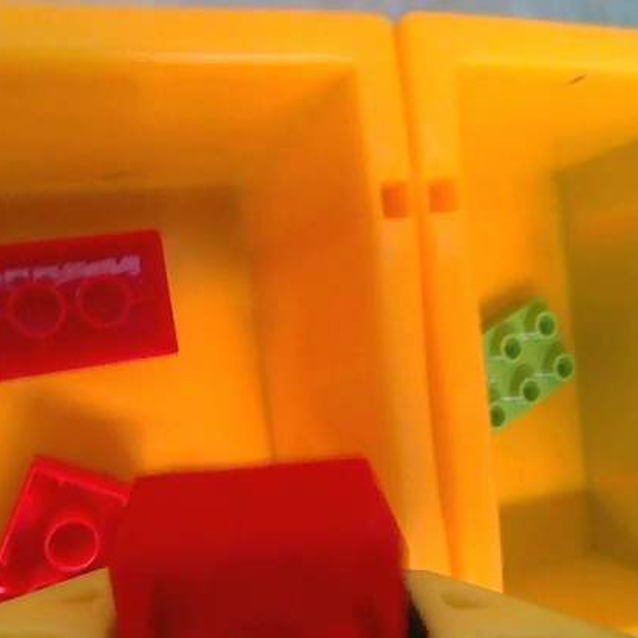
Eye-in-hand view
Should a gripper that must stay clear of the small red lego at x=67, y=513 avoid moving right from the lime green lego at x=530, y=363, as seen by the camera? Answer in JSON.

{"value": "no"}

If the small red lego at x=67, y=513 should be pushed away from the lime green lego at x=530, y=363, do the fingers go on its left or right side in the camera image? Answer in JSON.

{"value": "right"}

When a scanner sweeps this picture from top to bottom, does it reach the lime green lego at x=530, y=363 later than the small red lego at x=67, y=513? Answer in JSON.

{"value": "no"}

